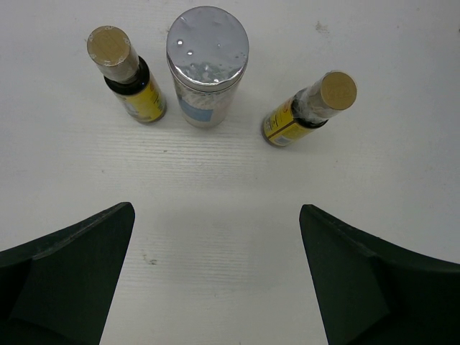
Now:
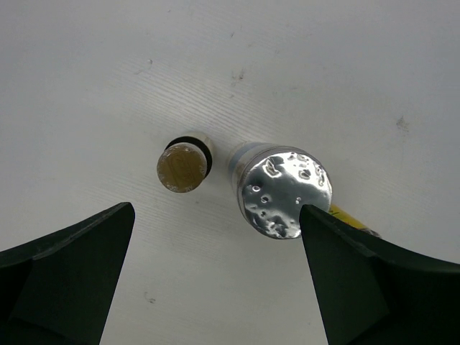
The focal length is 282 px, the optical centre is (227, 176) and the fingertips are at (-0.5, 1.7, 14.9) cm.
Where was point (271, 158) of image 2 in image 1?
[183, 16]
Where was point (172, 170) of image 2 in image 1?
[101, 48]
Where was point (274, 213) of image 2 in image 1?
[201, 61]
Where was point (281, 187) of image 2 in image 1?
[200, 37]
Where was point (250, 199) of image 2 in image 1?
[177, 55]
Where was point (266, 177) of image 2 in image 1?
[184, 32]
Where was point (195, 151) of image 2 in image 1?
[115, 27]
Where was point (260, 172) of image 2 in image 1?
[177, 29]
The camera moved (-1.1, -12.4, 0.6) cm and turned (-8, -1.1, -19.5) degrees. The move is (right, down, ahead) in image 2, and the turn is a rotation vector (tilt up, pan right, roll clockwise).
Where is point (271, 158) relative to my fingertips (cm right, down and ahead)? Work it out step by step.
Match in image 1: (183, 16)
Lens distortion: small
Without the rotation = (183, 16) rotated by (8, 1.1, 19.5) degrees = (253, -45)
Parallax in y = -45 - 158 = -203 px
Pixels from centre = -45 - 176 = -221 px
Depth = (focal length * move down - pixels from centre * move ahead) / parallax = (282 * (-12.4) - (-221) * 0.6) / (-203) = (-3496.8 - (-132.6)) / (-203) = -3364.2 / (-203) = 16.6 cm
Right of the camera = (x - centre x) * depth / focal length = (271 - 227) * 16.6 / 282 = 2.6 cm
Down from the camera = (y - centre y) * depth / focal length = (158 - 176) * 16.6 / 282 = -1.1 cm
From the fingertips = (right, down, depth) - fingertips = (2.6, -1.1, 16.6) - (-0.5, 1.7, 14.9) = (3.1, -2.8, 1.7) cm
Is that point where the fingertips would close? no
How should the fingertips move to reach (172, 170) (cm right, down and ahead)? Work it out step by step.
Match in image 1: (101, 48)
Lens distortion: small
Without the rotation = (101, 48) rotated by (8, 1.1, 19.5) degrees = (157, -39)
Parallax in y = -39 - 170 = -209 px
Pixels from centre = -39 - 176 = -215 px
Depth = (focal length * move down - pixels from centre * move ahead) / parallax = (282 * (-12.4) - (-215) * 0.6) / (-209) = (-3496.8 - (-129)) / (-209) = -3367.8 / (-209) = 16.1 cm
Right of the camera = (x - centre x) * depth / focal length = (172 - 227) * 16.1 / 282 = -3.1 cm
Down from the camera = (y - centre y) * depth / focal length = (170 - 176) * 16.1 / 282 = -0.3 cm
From the fingertips = (right, down, depth) - fingertips = (-3.1, -0.3, 16.1) - (-0.5, 1.7, 14.9) = (-2.6, -2.0, 1.2) cm
Is that point where the fingertips would close? no
